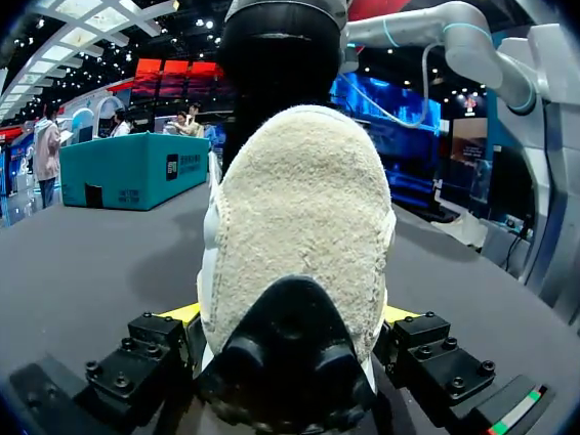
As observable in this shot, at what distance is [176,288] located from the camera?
15.5 cm

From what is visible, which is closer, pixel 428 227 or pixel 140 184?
pixel 140 184

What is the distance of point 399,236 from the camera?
33.3cm

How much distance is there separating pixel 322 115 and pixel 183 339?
0.105 metres

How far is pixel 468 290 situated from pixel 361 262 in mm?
219

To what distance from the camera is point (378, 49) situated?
4.022 metres

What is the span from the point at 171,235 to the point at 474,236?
203.6 cm

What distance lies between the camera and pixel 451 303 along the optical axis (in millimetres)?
154

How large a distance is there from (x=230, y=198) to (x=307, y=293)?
41 millimetres

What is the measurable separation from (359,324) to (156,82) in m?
6.895

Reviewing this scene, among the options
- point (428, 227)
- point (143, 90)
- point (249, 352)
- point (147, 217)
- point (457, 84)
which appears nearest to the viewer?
point (249, 352)

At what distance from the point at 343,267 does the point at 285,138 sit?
0.048 metres

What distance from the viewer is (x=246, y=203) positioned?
72 mm

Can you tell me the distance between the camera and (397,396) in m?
0.076

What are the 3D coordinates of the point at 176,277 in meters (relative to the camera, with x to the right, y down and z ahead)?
(-0.101, 0.052, 0.169)

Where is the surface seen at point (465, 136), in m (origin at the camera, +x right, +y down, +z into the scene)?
(4.284, -2.080, 3.759)

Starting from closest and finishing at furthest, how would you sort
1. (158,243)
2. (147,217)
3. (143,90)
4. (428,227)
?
(158,243) < (147,217) < (428,227) < (143,90)

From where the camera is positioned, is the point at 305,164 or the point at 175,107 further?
the point at 175,107

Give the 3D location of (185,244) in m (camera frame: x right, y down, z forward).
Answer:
(-0.123, 0.030, 0.234)

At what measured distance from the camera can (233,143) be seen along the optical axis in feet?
0.518

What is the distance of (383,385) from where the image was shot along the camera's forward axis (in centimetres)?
8.6

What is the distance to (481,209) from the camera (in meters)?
1.479

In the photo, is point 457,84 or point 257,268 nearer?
point 257,268
